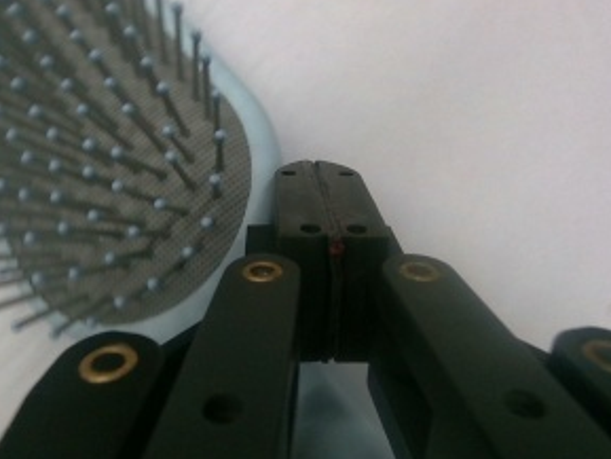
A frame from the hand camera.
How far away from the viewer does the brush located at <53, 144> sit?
About 10.7 cm
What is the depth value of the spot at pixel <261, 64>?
About 13.0 cm
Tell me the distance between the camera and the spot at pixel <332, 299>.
About 8.5 cm
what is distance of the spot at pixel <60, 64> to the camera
About 11.0 cm
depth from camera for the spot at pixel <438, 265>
About 8.1 cm
